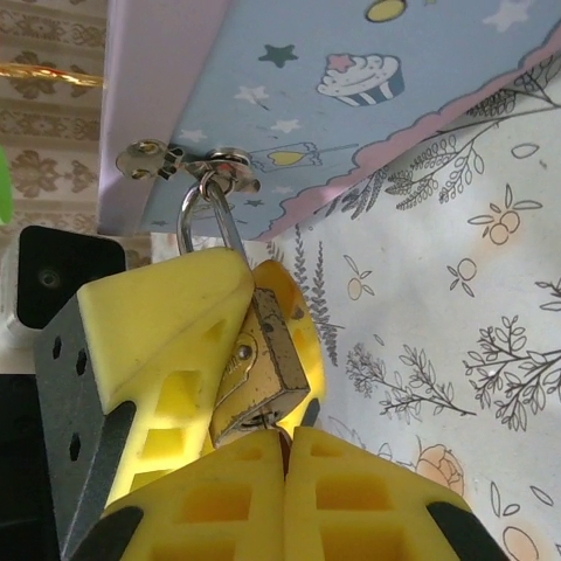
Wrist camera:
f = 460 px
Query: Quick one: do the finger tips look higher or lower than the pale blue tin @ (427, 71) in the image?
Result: Lower
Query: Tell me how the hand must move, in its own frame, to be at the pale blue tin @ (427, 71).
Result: Right: 0.029 metres / up: 0.071 metres / forward: 0.029 metres
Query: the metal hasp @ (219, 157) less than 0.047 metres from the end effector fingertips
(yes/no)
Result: No
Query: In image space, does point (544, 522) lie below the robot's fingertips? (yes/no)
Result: Yes
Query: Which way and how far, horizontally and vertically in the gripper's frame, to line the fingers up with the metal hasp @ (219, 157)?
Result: Left: 0.016 metres / up: 0.050 metres
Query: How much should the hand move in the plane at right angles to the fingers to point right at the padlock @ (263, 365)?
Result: Left: 0.004 metres / up: 0.016 metres
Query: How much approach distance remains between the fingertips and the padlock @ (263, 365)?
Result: 0.008 metres
